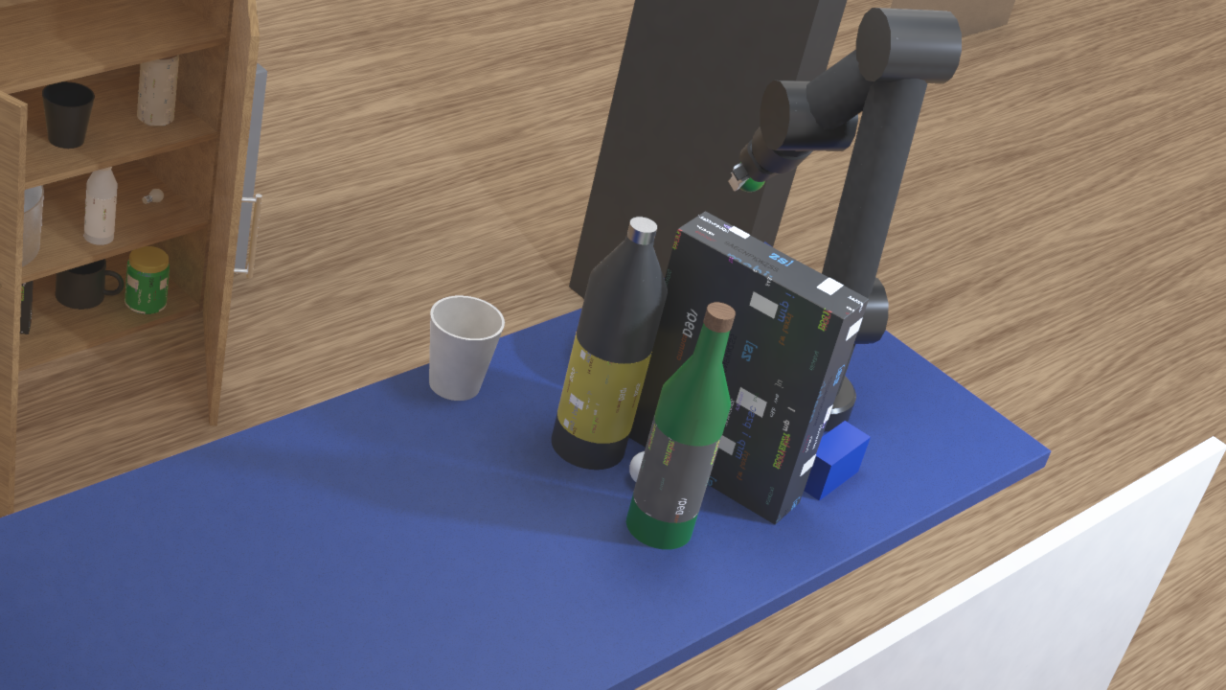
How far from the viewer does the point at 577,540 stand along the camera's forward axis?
215.7cm

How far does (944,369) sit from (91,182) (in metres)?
1.797

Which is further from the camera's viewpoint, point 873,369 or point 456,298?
point 873,369

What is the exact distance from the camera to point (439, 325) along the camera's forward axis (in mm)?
2311

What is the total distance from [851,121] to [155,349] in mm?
1806

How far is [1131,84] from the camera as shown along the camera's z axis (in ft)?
18.064

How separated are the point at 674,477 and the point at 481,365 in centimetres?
30.3

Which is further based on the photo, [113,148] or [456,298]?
[113,148]

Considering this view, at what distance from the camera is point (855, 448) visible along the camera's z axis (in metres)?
2.308

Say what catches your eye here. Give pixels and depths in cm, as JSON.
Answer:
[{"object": "box", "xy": [761, 358], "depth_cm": 216.2}, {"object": "bottle", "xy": [611, 352], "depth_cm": 216.4}]

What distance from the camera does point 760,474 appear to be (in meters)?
2.230

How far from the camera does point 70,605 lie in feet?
6.326

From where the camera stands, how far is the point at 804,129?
2279 millimetres

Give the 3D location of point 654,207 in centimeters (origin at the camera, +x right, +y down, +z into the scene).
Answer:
(8.2, -27.0, 385.2)

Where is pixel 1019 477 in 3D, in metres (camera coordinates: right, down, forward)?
(0.509, 0.166, 2.455)

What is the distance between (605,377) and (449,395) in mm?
224

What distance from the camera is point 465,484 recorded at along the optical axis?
2195 mm

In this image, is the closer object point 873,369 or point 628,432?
point 628,432
